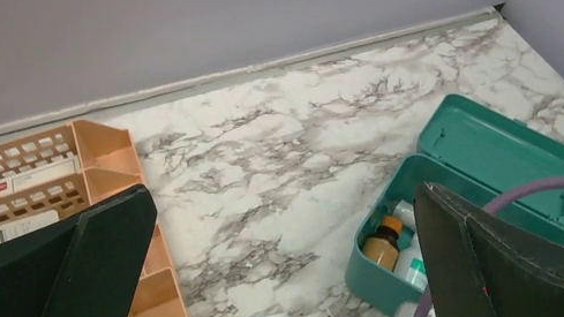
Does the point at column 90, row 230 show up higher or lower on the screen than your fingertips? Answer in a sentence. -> The point at column 90, row 230 is lower in the camera image.
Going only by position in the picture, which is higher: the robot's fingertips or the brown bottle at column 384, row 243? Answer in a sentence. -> In the picture, the robot's fingertips appear higher than the brown bottle at column 384, row 243.
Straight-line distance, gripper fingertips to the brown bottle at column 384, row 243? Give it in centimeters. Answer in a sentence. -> That's about 43.5 centimeters.
